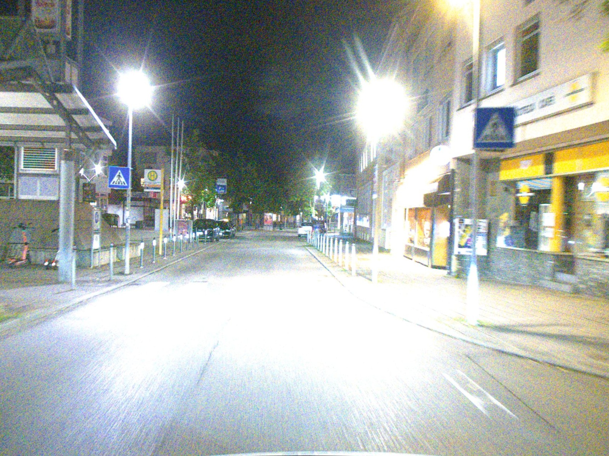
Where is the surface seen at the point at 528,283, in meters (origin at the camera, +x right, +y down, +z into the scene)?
(5.80, 1.37, 16.01)

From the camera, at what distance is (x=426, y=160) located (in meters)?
23.6

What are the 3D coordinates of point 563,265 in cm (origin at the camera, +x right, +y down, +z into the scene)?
(619, 85, 1473)

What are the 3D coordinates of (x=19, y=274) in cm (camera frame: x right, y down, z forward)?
(-780, 123, 1677)

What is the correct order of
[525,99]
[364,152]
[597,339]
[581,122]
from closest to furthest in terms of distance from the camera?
[597,339] → [581,122] → [525,99] → [364,152]

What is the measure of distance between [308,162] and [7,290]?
65.8 m

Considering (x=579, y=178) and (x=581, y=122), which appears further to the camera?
(x=579, y=178)

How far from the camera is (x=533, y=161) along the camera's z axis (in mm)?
15894

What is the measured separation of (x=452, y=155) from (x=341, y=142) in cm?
5655

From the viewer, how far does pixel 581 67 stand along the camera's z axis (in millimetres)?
11803

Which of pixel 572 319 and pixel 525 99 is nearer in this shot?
pixel 572 319

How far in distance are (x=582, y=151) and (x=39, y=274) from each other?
46.8ft

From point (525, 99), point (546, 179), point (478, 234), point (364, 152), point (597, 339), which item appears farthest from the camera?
point (364, 152)

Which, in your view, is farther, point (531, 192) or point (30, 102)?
point (531, 192)

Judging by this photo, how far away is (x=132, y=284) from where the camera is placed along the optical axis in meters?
15.7

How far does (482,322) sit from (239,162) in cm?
7080

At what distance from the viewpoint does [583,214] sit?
47.7 feet

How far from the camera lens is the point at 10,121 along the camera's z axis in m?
15.7

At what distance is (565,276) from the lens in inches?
568

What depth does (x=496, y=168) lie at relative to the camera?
18157mm

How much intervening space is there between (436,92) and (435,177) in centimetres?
296

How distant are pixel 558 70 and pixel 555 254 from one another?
4.24 m

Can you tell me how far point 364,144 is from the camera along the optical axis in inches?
2189
